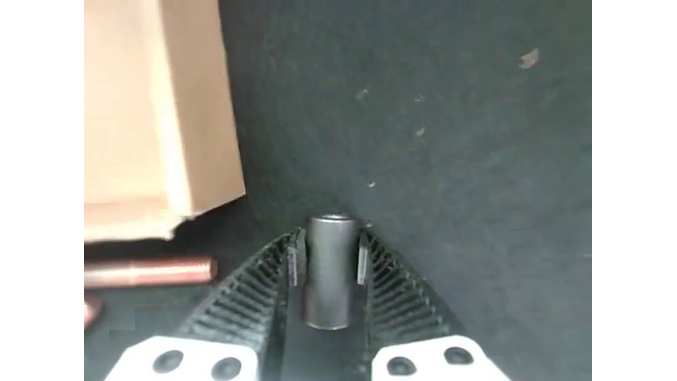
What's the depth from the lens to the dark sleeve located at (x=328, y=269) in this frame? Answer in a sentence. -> The distance from the camera to the dark sleeve located at (x=328, y=269) comes out to 12.4 cm.
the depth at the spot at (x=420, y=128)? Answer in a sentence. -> In this image, the depth of the spot at (x=420, y=128) is roughly 12.4 cm.
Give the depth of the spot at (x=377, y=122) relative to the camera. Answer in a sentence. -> The range from the camera to the spot at (x=377, y=122) is 12.6 cm.
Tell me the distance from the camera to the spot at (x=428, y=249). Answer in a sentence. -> The distance between the lens and the spot at (x=428, y=249) is 13.0 cm.
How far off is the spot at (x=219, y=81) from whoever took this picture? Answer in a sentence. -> From the lens, the spot at (x=219, y=81) is about 12.2 cm away.
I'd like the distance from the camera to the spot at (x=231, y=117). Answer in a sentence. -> From the lens, the spot at (x=231, y=117) is about 12.9 cm away.
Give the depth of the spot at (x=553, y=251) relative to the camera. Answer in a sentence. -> The distance from the camera to the spot at (x=553, y=251) comes out to 12.5 cm.
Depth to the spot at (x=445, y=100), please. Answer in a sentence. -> The camera sees the spot at (x=445, y=100) at a depth of 12.2 cm.
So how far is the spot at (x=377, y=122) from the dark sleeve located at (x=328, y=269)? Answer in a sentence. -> As the crow flies, the spot at (x=377, y=122) to the dark sleeve located at (x=328, y=269) is 5.4 cm.
